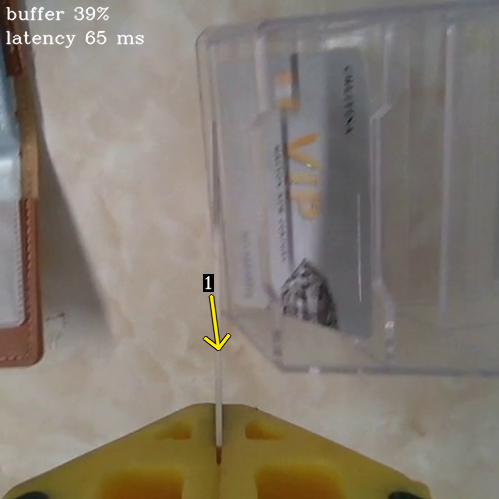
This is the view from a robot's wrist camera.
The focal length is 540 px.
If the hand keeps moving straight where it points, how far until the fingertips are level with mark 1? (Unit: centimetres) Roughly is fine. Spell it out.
Eleven centimetres
